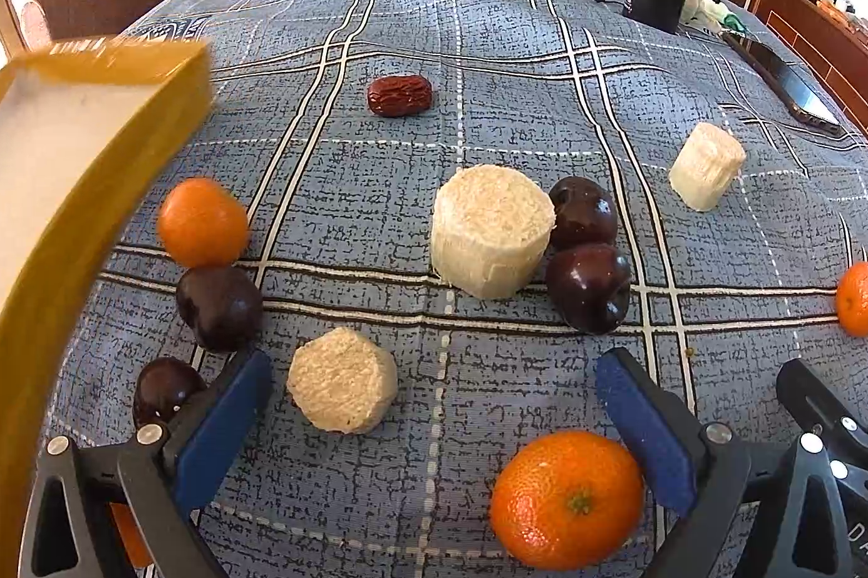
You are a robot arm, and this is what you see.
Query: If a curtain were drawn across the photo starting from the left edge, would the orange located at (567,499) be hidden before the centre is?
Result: no
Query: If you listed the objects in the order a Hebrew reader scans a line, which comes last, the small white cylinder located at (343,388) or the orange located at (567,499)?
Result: the small white cylinder
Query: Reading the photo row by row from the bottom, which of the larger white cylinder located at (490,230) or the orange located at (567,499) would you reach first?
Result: the orange
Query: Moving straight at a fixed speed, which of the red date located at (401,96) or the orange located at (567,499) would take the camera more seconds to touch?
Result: the red date
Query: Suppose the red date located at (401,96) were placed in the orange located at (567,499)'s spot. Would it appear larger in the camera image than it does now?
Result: yes
